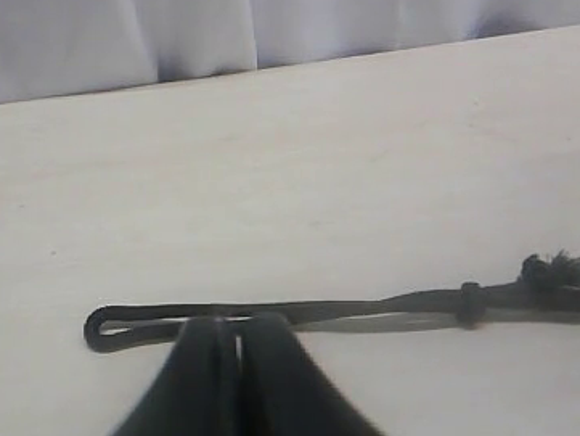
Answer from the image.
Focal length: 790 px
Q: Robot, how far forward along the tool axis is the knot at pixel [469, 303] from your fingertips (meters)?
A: 0.254 m forward.
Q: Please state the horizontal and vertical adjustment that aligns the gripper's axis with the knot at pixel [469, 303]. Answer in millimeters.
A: To line the gripper up with the knot at pixel [469, 303] in its own frame, it should move 117 mm to the right and 118 mm down.
